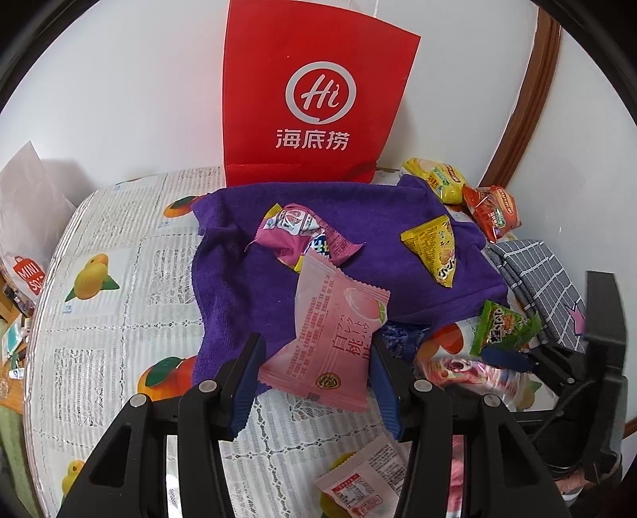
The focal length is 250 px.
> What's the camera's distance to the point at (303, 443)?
15 centimetres.
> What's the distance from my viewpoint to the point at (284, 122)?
25 centimetres.
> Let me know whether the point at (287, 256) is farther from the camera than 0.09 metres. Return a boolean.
True
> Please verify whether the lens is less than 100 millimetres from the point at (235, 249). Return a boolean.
False
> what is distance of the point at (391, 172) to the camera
46 centimetres.
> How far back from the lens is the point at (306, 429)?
16 centimetres.
